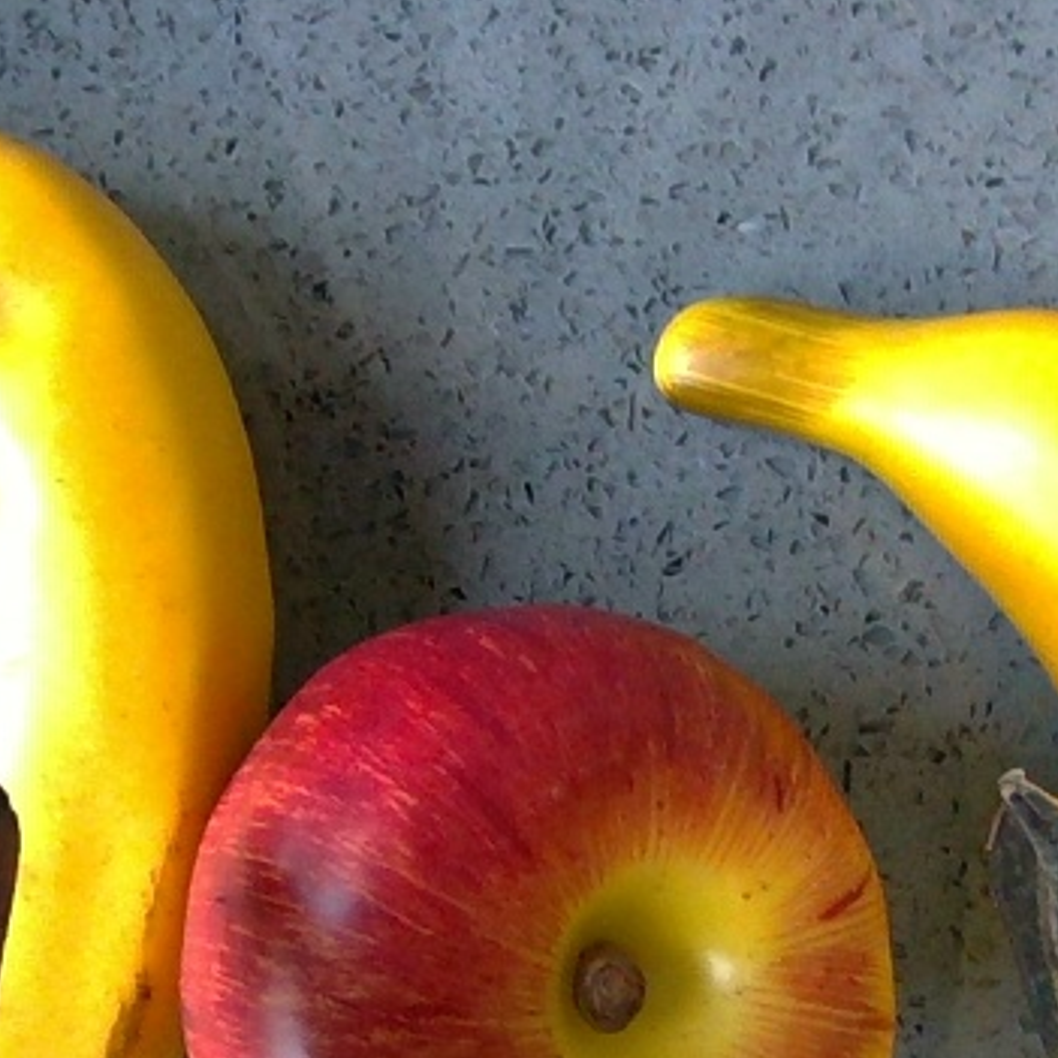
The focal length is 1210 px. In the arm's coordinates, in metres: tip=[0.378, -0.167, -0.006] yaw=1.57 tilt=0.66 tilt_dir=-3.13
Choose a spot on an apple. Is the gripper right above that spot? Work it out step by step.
Apple: pixel (538, 947)
Where the gripper would land: (487, 819)
Gap right in the picture ≈ 0.005 m
Gap up in the picture ≈ -0.011 m
Picture right, in the arm's axes = (cos(yaw), sin(yaw)) = (cos(1.57), sin(1.57)) = (0.001, 1.000)
Picture up, in the arm's axes = (-sin(yaw), cos(yaw)) = (-1.000, 0.001)
Move = gap right × picture right + gap up × picture up = 0.005 × (0.001, 1.000) + (-0.011) × (-1.000, 0.001) = (0.011, 0.005) m
Target = tip + move = (0.378, -0.167) + (0.011, 0.005) = (0.389, -0.162) m
Distance to move = √(0.011² + 0.005²) = 0.012 m
Lined up (within 0.02 m)? 0.012 < 0.02, so yes
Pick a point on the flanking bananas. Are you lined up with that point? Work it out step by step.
Flanking bananas: pixel (70, 586)
Where the gripper would land: (487, 819)
Gap right in the picture ≈ -0.046 m
Gap up in the picture ≈ 0.023 m
Picture right, in the arm's axes = (cos(yaw), sin(yaw)) = (cos(1.57), sin(1.57)) = (0.001, 1.000)
Picture up, in the arm's axes = (-sin(yaw), cos(yaw)) = (-1.000, 0.001)
Move = gap right × picture right + gap up × picture up = -0.046 × (0.001, 1.000) + 0.023 × (-1.000, 0.001) = (-0.023, -0.046) m
Target = tip + move = (0.378, -0.167) + (-0.023, -0.046) = (0.355, -0.213) m
Distance to move = √((-0.023)² + (-0.046)²) = 0.051 m
Lined up (within 0.02 m)? 0.051 ≥ 0.02, so no
